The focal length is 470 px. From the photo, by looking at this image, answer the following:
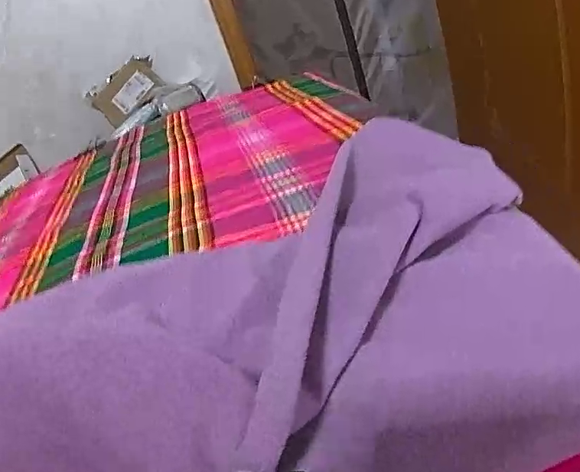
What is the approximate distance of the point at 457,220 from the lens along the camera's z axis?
0.718 feet

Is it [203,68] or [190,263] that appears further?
[203,68]

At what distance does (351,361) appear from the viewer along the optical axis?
16.3 cm

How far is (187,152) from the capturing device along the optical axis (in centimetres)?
47.9

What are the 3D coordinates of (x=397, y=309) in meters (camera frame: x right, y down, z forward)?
(0.043, 0.028, 0.182)

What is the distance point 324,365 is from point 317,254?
0.054m

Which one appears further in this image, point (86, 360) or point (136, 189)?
point (136, 189)

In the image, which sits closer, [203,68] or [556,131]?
[556,131]

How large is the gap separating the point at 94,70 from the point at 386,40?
1.107 meters

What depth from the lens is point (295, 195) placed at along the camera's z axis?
0.313 m

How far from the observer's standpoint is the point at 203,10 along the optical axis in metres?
1.405

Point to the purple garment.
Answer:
(94, 378)

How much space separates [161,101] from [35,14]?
0.602 m

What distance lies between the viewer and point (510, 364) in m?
0.145

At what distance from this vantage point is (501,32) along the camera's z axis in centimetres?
125.3

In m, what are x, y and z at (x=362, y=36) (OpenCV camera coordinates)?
(0.287, -0.824, 1.773)

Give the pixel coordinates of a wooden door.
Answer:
(507, 18)

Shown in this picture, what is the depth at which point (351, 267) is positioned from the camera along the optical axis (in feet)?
0.636

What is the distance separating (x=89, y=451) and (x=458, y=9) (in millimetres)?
1804
